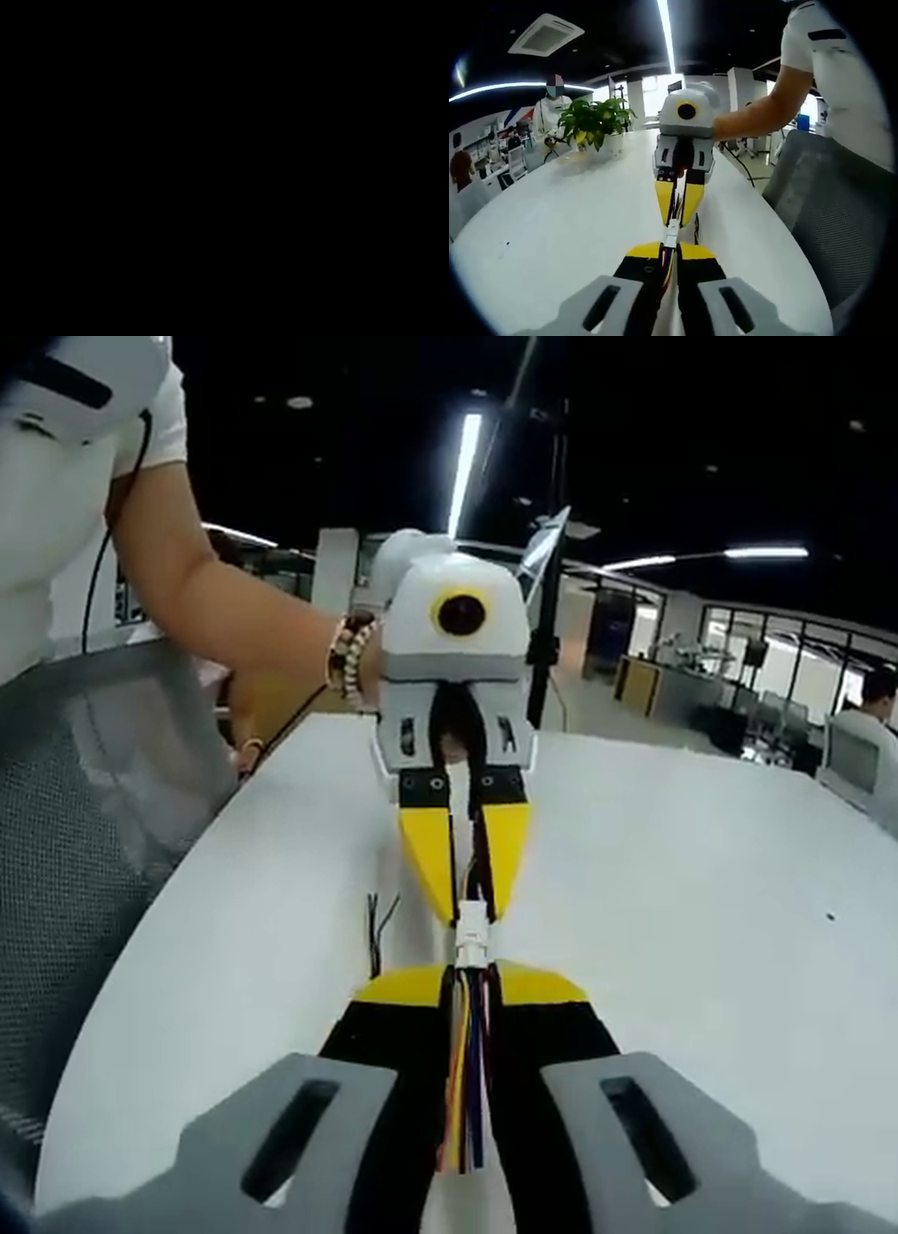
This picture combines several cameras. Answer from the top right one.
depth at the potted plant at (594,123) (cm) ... 54.3
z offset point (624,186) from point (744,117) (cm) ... 11.5
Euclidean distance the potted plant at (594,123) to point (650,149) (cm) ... 34.5
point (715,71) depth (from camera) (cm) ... 448.6
